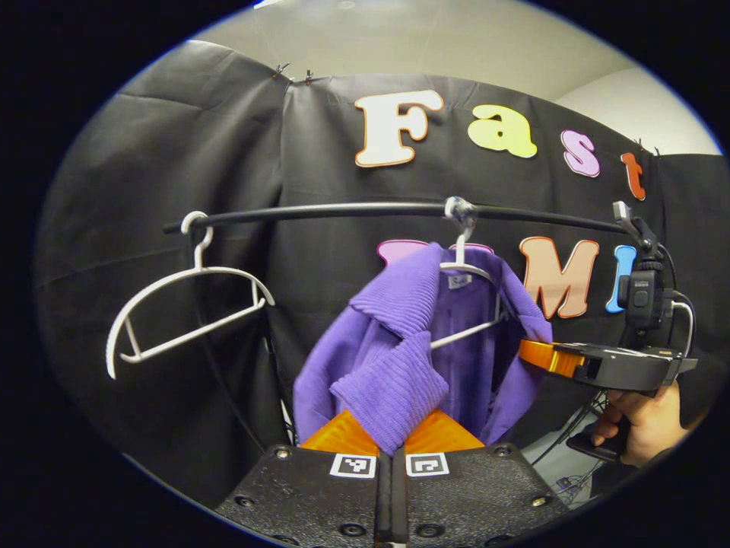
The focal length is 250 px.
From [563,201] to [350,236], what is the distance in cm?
64.9

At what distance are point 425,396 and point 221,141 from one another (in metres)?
0.669

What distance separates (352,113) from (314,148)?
18.4cm

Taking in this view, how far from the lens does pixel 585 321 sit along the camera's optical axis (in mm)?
526

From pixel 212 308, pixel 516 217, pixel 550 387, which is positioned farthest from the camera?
pixel 550 387

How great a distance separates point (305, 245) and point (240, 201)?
22.9cm

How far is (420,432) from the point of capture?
3.43 inches

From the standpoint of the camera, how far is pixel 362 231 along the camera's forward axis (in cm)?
65.7

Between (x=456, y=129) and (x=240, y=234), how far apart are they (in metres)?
0.679

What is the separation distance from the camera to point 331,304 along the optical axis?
0.669 metres

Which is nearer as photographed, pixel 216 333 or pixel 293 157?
pixel 216 333

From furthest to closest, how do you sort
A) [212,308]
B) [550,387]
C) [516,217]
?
[550,387] → [212,308] → [516,217]

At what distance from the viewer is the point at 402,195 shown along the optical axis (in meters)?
0.624

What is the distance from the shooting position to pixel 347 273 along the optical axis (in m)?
0.668

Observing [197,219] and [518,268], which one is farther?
[518,268]

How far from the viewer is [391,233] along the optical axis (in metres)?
0.647

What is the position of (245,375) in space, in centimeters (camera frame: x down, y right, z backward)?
(32.1, -34.7, -57.7)

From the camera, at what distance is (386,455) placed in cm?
7.0

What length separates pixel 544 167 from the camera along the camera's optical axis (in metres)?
0.510

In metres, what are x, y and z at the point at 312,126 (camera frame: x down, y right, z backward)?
(-0.533, -0.185, -0.636)

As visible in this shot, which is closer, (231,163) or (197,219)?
(197,219)

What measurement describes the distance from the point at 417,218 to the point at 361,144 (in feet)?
1.007

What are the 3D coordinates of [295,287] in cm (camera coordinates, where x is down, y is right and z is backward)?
(4.1, -19.5, -66.0)
